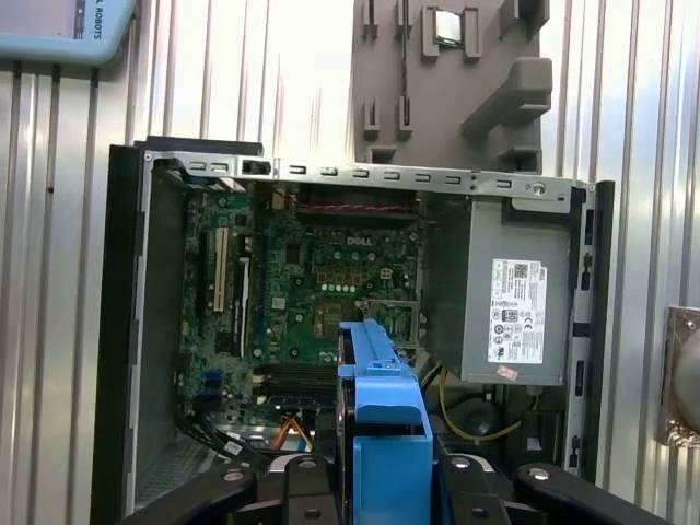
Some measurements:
The camera is separated from pixel (406, 105) by 44.7 centimeters.
The range from the camera to pixel (501, 311) is 32.5 centimeters.
Measured from the camera, the farther of pixel (490, 203) and pixel (92, 263) is pixel (92, 263).
Pixel (92, 45) is at a depth of 42.7 centimeters.
Of pixel (311, 458) and pixel (650, 70), the one nearer the lens is pixel (311, 458).
